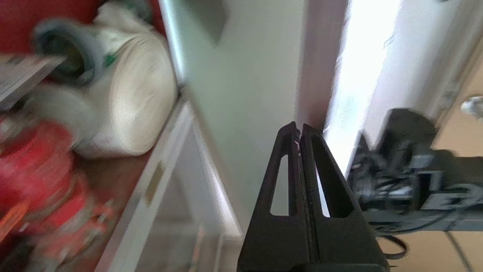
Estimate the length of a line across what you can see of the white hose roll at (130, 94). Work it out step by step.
Physical span: about 29.5 cm
Edges: (100, 157), (159, 37)
Span in the image = sqrt((159 - 100)^2 + (157 - 37)^2) = 134 px
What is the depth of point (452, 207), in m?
0.36
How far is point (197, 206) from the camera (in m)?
0.87
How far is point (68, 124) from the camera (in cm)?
40.2
